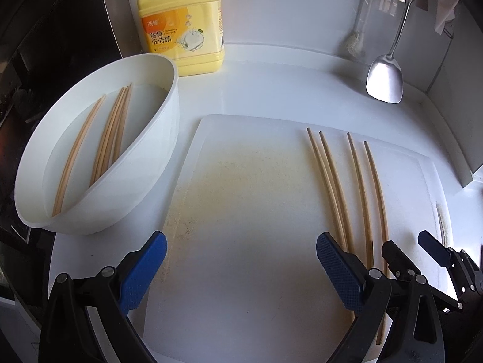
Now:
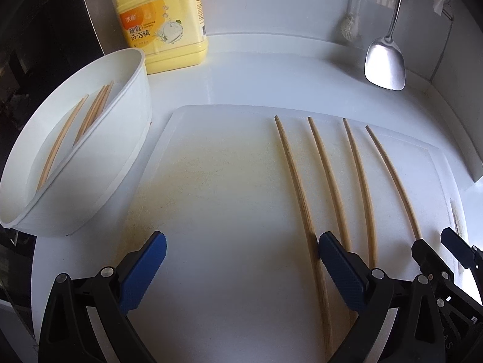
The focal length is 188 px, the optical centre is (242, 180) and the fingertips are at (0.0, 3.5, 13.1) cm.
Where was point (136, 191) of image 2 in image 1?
[175, 190]
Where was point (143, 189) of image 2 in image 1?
[183, 189]
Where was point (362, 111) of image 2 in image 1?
[361, 123]
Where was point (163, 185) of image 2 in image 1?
[202, 186]
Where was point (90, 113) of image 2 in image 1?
[114, 113]
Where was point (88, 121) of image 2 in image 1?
[113, 121]
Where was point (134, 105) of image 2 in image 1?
[173, 113]
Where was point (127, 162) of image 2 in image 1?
[163, 164]
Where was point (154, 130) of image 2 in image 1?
[183, 135]
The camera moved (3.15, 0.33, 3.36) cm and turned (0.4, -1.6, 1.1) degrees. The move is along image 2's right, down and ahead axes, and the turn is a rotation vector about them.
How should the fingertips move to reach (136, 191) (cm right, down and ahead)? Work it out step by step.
Same point in image 1: (175, 190)
Lens distortion: too large to triangulate
Estimated depth ≈ 14.6 cm
Right of the camera ≈ -9.2 cm
Down from the camera ≈ 0.9 cm
Offset = (right, down, depth) - fingertips = (-9.2, 0.9, 14.6) - (0.0, 3.5, 13.1) = (-9.2, -2.6, 1.5) cm
Between the fingers? no
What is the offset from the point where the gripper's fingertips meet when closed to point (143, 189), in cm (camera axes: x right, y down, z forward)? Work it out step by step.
Same point in image 1: (183, 189)
Lens distortion: too large to triangulate
Estimated depth ≈ 14.7 cm
Right of the camera ≈ -8.5 cm
Down from the camera ≈ 0.8 cm
Offset = (right, down, depth) - fingertips = (-8.5, 0.8, 14.7) - (0.0, 3.5, 13.1) = (-8.5, -2.7, 1.6) cm
Between the fingers? no
